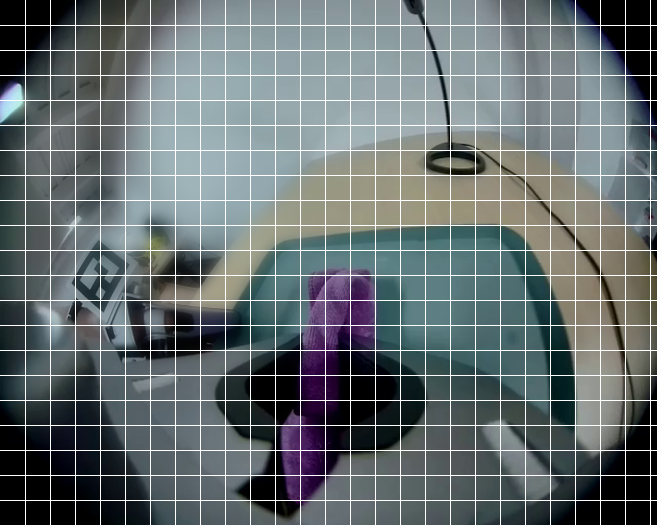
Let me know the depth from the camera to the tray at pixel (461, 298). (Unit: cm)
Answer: 10.9
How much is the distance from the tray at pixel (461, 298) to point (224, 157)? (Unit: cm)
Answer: 123.4
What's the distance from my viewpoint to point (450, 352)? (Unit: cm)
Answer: 8.8
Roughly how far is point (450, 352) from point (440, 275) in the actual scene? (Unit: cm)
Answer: 7.2
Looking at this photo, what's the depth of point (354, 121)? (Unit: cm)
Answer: 53.8
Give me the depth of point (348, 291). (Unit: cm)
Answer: 10.5
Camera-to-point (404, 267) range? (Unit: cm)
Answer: 15.1
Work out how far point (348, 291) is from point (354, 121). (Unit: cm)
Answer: 76.1
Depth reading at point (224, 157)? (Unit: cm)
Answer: 77.9
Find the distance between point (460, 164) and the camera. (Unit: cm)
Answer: 24.4
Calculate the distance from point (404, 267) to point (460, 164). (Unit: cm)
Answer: 31.3
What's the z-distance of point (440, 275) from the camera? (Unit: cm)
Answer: 13.1
